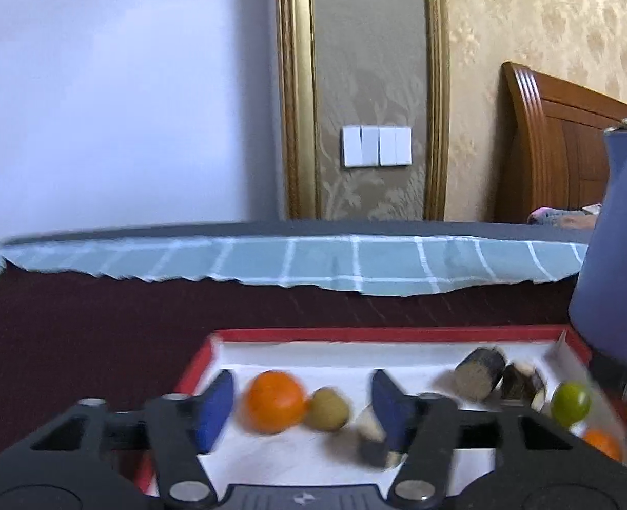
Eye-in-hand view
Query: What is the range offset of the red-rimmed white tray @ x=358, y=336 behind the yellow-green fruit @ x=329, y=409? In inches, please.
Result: Roughly 2.4 in.
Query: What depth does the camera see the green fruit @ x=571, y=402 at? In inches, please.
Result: Roughly 8.5 in.
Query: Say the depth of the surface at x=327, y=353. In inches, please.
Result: Roughly 11.8 in.
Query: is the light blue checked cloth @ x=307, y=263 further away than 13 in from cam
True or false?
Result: True.
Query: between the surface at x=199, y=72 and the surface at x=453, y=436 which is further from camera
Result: The surface at x=199, y=72.
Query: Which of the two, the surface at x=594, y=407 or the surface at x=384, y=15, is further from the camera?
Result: The surface at x=384, y=15.
